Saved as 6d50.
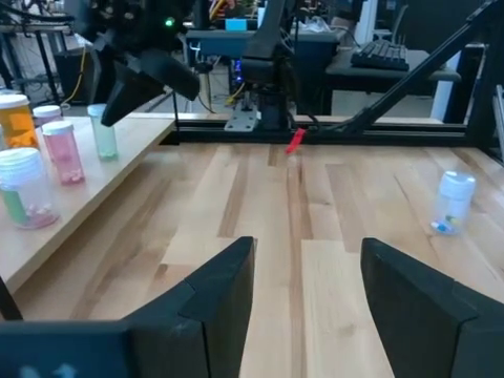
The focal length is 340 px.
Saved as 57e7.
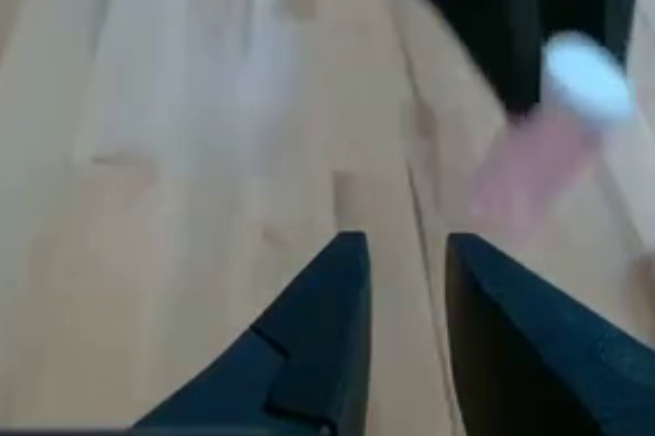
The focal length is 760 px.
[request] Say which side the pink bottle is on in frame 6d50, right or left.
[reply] Left.
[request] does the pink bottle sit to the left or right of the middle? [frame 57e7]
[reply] Right.
